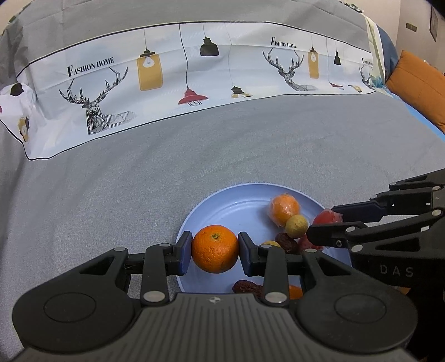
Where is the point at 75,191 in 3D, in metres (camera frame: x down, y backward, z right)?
(0.008, -0.279, -0.231)

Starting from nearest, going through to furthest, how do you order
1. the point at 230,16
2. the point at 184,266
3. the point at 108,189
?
the point at 184,266 < the point at 108,189 < the point at 230,16

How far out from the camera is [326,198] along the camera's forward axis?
28.7 centimetres

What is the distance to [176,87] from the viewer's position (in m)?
0.491

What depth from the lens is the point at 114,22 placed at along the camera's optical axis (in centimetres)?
35.5

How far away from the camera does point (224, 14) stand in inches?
17.82

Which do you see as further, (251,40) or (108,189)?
(251,40)

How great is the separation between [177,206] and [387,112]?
0.854m

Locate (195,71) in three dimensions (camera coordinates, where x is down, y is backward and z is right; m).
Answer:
(-0.311, -0.495, -0.057)

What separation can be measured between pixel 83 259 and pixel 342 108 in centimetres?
72.7

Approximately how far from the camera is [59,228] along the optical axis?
0.743 ft

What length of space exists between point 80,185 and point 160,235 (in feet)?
0.576

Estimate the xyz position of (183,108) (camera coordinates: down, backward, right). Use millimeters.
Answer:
(-192, -478, -82)

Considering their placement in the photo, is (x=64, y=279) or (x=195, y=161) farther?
(x=195, y=161)

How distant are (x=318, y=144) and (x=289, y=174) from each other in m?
0.129

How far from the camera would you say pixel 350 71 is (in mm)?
722

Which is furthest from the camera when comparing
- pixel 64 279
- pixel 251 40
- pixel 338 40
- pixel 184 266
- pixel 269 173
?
pixel 338 40

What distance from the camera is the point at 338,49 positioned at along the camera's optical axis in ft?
2.132

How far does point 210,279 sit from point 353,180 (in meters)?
0.297

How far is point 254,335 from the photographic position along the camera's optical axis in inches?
1.74

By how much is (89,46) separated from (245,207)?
534 millimetres

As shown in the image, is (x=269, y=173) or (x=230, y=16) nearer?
(x=269, y=173)

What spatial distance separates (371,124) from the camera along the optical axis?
481mm
